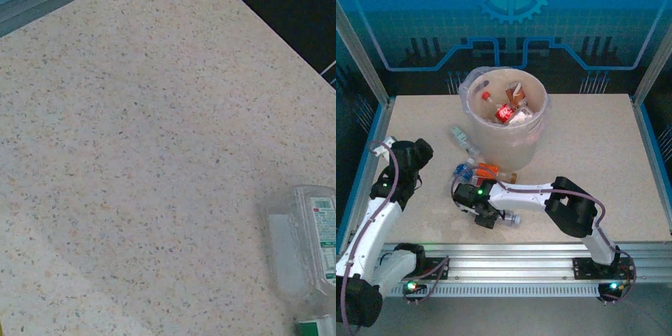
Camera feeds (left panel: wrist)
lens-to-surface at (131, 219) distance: 319 mm.
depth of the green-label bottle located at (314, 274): 302 mm.
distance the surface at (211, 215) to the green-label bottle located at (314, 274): 103 mm.
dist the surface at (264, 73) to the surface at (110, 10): 200 mm.
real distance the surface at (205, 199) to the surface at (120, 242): 94 mm.
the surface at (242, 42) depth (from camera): 486 mm.
